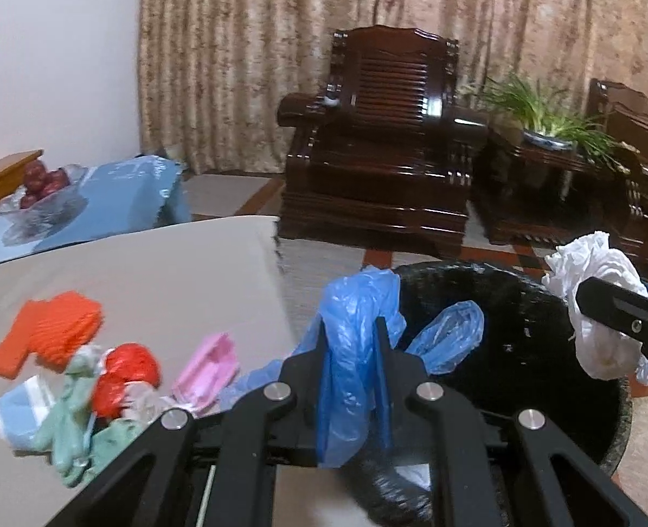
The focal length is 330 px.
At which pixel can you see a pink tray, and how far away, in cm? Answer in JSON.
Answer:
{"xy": [207, 367], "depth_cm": 28.6}

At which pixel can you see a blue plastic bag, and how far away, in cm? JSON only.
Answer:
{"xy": [356, 327], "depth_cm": 10.2}

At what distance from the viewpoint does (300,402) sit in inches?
3.01

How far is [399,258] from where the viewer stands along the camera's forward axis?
54.18 inches

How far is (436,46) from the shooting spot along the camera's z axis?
1458mm

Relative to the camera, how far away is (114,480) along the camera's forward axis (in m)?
0.047

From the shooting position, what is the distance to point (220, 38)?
5.886 ft

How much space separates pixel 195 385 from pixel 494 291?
365mm

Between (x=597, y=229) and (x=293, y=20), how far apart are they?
217.1 cm

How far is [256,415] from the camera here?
69 mm

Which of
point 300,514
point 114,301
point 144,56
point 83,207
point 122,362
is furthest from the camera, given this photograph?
point 144,56

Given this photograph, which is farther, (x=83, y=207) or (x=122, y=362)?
(x=83, y=207)

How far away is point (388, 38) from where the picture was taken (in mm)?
1517

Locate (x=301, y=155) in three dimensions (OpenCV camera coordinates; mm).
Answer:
(-97, -446, 1336)

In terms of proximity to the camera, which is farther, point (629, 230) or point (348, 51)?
point (348, 51)

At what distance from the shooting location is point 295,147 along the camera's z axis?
136.3 centimetres

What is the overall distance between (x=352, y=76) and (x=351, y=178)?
0.757 meters

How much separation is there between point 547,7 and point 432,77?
3.089ft

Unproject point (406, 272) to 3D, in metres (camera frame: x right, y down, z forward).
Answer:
(0.100, 0.011, 0.398)

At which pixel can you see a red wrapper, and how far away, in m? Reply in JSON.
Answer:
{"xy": [126, 375], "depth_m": 0.255}
